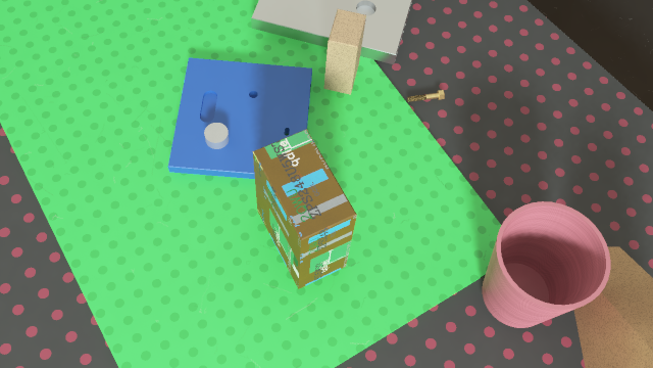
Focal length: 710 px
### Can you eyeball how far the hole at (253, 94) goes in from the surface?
0.6 cm

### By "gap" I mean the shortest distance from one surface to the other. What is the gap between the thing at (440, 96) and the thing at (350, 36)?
4.8 cm

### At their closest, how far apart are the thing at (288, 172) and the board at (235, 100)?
0.7 cm

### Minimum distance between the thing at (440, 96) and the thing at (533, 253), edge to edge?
15.2 cm

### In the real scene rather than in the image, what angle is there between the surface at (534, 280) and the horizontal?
0°

